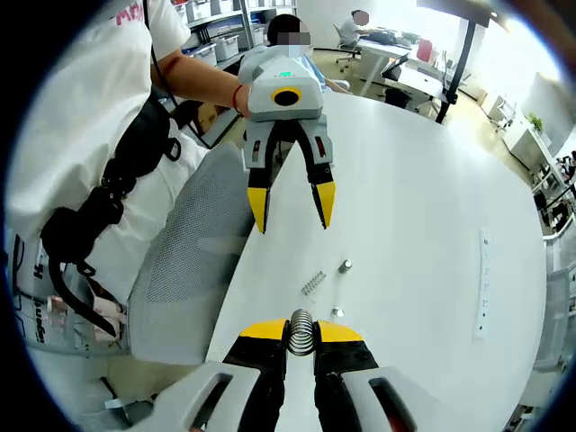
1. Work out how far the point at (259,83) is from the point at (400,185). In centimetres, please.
Roughly 39.7 centimetres
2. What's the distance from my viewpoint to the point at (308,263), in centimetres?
Roughly 35.3 centimetres
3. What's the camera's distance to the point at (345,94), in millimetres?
Roughly 579 millimetres
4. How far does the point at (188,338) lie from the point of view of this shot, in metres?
Roughly 0.277 metres
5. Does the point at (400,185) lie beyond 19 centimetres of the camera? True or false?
True
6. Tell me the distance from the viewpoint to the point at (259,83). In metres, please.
Roughly 0.126 metres
